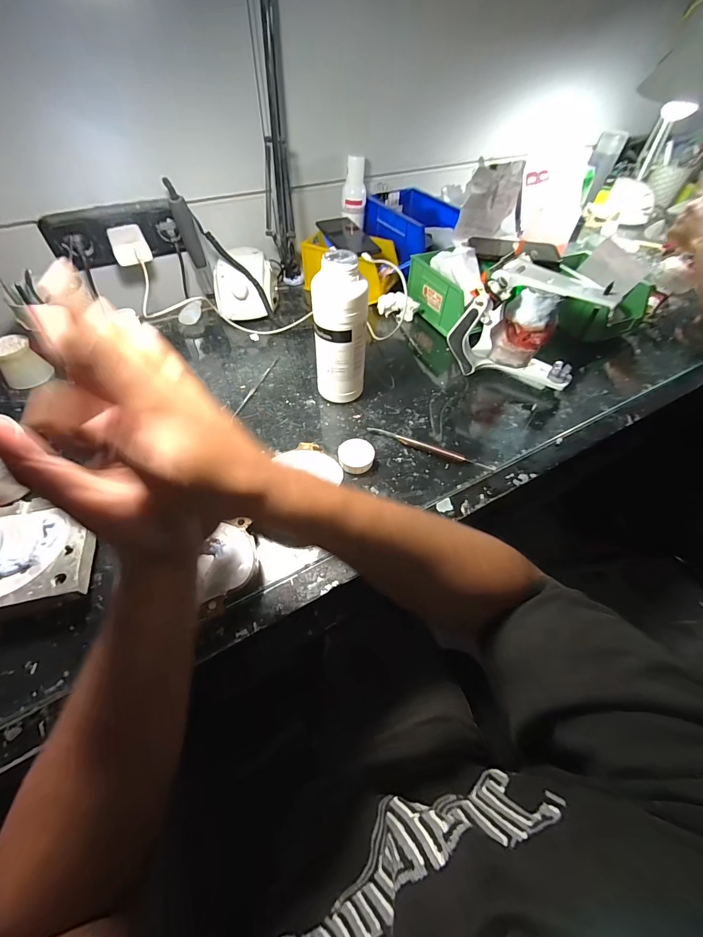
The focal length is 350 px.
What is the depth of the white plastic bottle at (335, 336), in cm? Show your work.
Edge pixels: (339, 250), (339, 404)
Physical span across the line of sight ~ 20.3 cm
Span in pixels = 404 - 250 = 154 px
Distance = focal length * physical span / span in pixels = 350 * 20.3 / 154 = 46.1 cm
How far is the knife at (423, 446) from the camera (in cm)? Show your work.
Edge pixels: (367, 428), (490, 469)
Physical span across the line of sight ~ 17.3 cm
Span in pixels = sqrt((490 - 367)**2 + (469 - 428)**2) = 130 px
Distance = focal length * physical span / span in pixels = 350 * 17.3 / 130 = 46.6 cm
